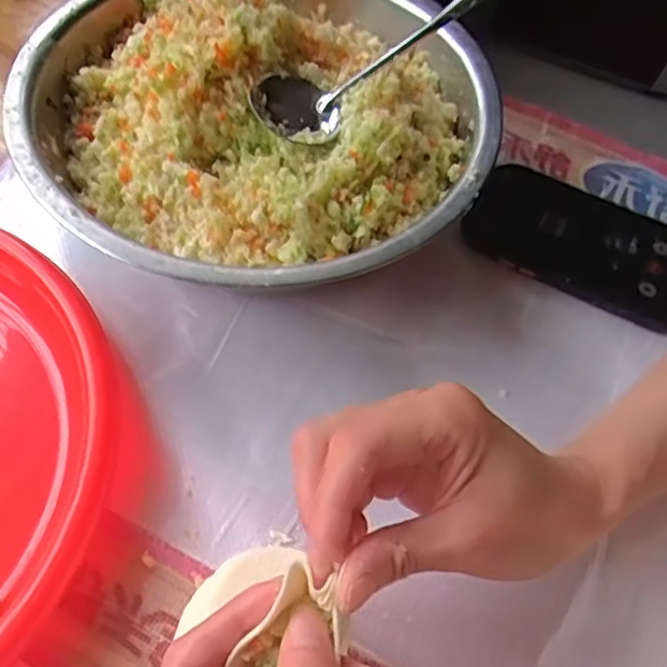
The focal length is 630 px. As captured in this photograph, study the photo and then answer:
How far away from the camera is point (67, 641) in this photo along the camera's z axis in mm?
281

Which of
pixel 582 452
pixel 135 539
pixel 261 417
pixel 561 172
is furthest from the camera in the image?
pixel 561 172

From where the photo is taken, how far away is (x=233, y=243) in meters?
0.333

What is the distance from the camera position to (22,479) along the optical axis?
31.1 cm

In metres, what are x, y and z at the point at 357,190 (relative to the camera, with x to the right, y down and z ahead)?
(0.013, -0.076, 0.342)

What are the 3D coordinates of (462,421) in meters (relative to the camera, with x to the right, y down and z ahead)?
(0.046, 0.031, 0.225)

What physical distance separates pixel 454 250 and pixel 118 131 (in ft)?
0.720

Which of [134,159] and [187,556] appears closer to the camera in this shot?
[187,556]

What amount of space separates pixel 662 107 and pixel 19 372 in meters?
2.051

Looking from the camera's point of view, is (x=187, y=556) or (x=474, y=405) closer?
(x=474, y=405)

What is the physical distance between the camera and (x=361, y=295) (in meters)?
0.386

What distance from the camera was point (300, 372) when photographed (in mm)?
362

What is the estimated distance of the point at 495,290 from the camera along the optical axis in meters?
0.403

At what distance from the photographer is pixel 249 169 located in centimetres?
34.6

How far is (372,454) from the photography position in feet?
0.696

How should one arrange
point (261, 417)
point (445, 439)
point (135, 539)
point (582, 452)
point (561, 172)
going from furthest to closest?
point (561, 172) > point (261, 417) > point (135, 539) > point (582, 452) > point (445, 439)

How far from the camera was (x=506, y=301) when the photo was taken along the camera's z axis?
1.311ft

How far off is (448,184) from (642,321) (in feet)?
0.495

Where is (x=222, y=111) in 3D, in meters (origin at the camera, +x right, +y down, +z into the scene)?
(-0.063, -0.126, 0.360)

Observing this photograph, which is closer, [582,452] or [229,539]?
[582,452]

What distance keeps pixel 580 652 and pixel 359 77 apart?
32.6 centimetres

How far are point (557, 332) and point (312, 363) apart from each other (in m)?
0.154

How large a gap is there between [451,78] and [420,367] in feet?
0.636
